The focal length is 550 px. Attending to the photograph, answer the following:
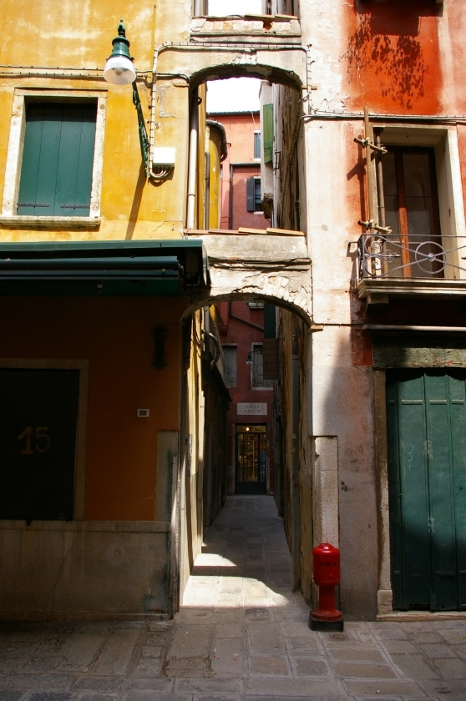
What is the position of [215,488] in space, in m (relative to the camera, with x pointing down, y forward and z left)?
(3.72, 14.84, 0.46)

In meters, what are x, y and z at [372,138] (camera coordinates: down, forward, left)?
(-2.76, 7.06, -1.81)

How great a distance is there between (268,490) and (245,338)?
6085 mm

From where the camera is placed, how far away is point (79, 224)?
22.5 ft

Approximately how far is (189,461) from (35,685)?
13.0ft

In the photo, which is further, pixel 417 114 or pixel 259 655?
pixel 417 114

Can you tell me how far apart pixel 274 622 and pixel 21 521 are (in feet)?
10.4

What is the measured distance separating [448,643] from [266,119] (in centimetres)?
1418

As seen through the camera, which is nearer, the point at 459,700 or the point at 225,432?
the point at 459,700

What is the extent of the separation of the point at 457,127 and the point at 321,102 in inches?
71.2

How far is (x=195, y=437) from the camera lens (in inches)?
390

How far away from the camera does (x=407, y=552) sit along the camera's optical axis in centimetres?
641

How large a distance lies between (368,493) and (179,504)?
231 cm

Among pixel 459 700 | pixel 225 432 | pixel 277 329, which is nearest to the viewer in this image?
pixel 459 700

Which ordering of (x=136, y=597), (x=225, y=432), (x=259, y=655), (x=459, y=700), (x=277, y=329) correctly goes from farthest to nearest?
1. (x=225, y=432)
2. (x=277, y=329)
3. (x=136, y=597)
4. (x=259, y=655)
5. (x=459, y=700)

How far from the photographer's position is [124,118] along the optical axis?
717 centimetres

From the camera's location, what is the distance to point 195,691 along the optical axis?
471 centimetres

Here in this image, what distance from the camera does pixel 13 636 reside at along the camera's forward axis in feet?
19.4

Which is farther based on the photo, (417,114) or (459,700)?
(417,114)

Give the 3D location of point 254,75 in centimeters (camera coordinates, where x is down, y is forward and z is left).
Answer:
(-387, 764, -30)

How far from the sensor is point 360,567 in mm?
6306

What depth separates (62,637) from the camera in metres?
5.84

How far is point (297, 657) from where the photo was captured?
5.37 m
